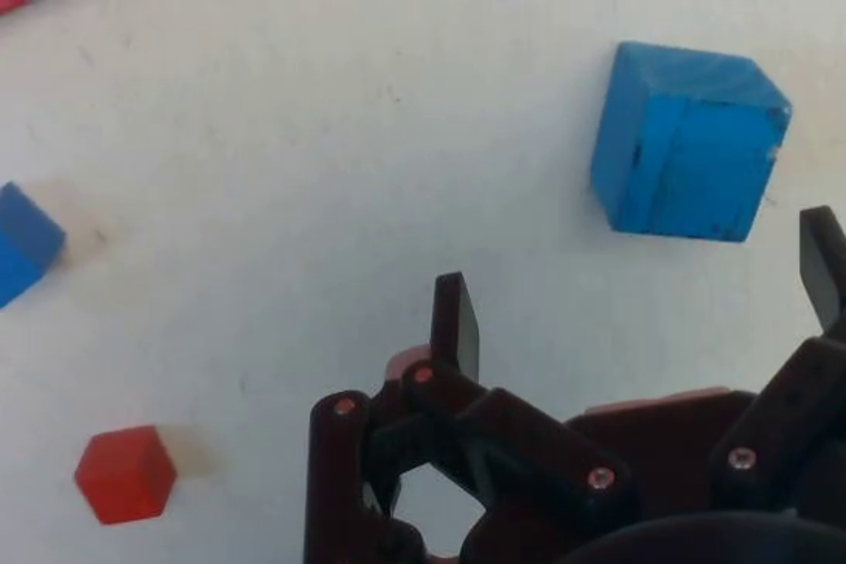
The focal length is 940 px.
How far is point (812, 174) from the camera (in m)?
0.365
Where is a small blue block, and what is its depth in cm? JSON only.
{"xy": [24, 242], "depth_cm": 33.3}
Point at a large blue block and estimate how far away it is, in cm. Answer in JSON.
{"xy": [685, 143], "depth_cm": 29.9}
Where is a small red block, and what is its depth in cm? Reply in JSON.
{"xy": [124, 471], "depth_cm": 39.7}
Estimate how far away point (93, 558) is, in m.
0.463
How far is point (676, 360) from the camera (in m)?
0.415
